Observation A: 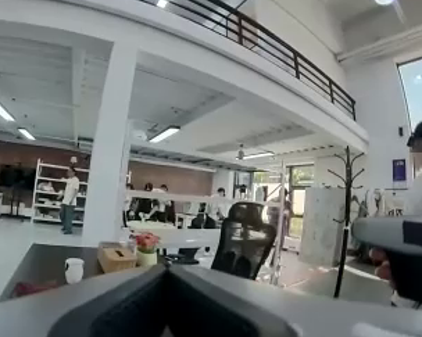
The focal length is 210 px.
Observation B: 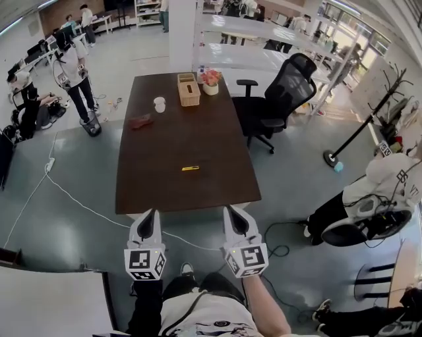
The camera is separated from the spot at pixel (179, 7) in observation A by 6.6 feet.
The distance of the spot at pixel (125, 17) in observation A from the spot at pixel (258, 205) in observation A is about 6.1 feet.
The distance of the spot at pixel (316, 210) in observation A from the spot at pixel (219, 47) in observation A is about 14.5 feet.
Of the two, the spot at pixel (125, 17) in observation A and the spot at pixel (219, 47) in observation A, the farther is the spot at pixel (219, 47) in observation A.
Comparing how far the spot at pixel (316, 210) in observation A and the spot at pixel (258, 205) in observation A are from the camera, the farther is the spot at pixel (316, 210) in observation A.
